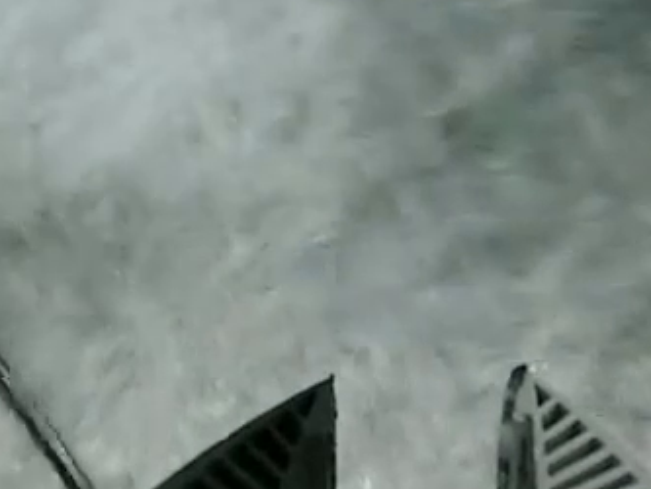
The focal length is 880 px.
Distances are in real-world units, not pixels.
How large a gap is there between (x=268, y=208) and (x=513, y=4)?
0.212 feet

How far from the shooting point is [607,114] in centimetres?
17.4

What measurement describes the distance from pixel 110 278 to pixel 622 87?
116 mm

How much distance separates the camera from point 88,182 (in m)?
0.193

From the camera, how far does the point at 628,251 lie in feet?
0.598

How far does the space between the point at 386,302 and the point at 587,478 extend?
0.094 metres

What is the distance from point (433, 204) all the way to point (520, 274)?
0.080ft

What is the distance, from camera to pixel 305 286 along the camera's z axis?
194mm

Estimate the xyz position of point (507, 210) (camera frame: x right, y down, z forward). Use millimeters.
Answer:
(38, -7, 182)

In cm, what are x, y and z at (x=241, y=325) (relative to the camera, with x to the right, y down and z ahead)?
(-1.9, 1.8, 19.9)

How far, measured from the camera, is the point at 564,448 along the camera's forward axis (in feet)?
0.354

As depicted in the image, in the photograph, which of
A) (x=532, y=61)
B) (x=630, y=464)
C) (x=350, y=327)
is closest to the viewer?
(x=630, y=464)

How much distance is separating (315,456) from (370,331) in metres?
0.074

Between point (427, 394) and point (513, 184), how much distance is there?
0.171 feet

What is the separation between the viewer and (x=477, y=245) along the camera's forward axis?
186 mm

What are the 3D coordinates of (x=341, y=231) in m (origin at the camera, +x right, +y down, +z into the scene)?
(0.003, -0.003, 0.189)

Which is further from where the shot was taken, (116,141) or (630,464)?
(116,141)

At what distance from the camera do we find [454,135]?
17.9 cm

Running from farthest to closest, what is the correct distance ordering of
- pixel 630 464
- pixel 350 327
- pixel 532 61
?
1. pixel 350 327
2. pixel 532 61
3. pixel 630 464

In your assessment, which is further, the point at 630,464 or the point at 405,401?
the point at 405,401

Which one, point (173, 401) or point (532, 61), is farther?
point (173, 401)

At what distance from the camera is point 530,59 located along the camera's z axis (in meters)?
0.173

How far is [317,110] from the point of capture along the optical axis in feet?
0.596
